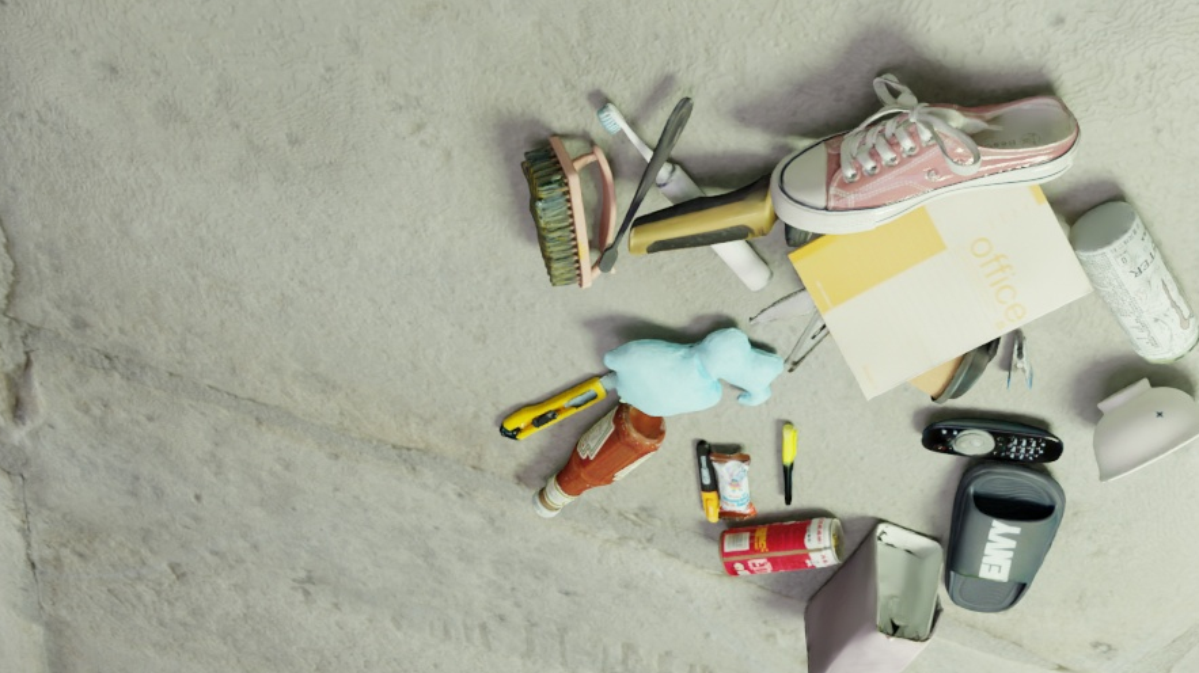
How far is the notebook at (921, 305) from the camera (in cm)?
102.6
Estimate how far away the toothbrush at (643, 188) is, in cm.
104.3
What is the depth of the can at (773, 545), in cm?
138.0
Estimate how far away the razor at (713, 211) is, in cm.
104.2
